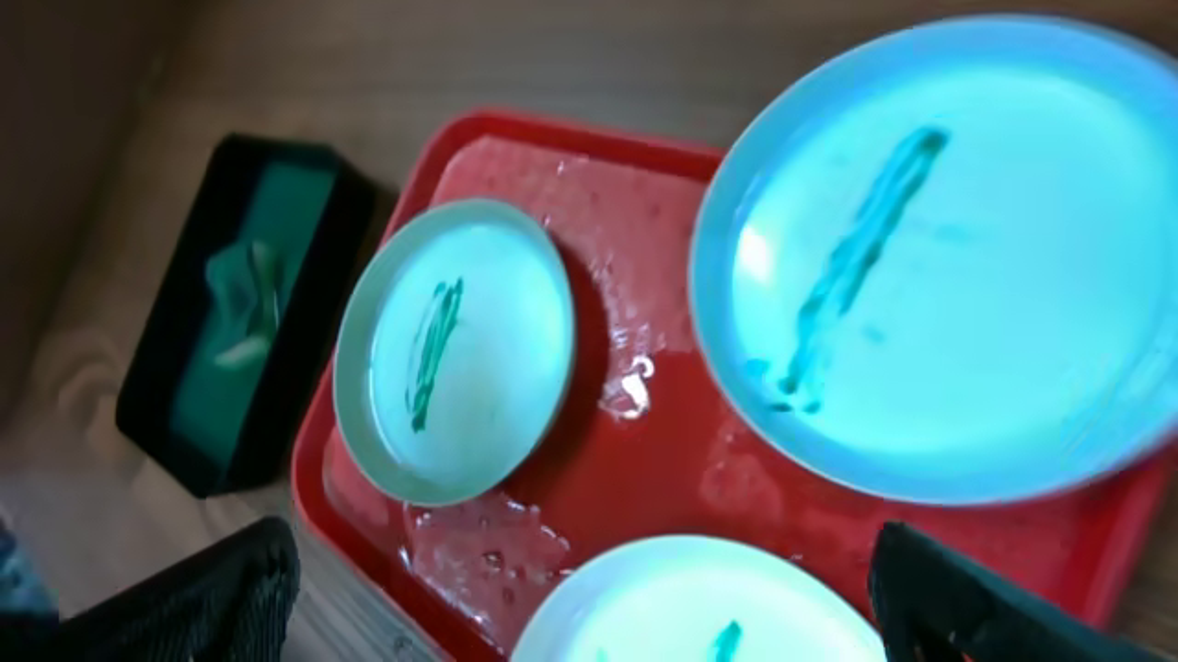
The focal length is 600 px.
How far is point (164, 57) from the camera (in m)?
0.69
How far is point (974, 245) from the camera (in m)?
0.23
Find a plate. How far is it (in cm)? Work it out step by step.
Location: (455, 331)
Endpoints: (427, 504), (482, 200)
Apparent size = sqrt((482 - 427)^2 + (504 - 200)^2) = 309 px
Real size: about 18.5 cm
Distance = focal length * real size / apparent size = 600 * 18.5 / 309 = 35.9 cm
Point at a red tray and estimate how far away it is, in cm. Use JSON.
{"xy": [652, 466], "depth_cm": 29.2}
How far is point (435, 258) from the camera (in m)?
0.39
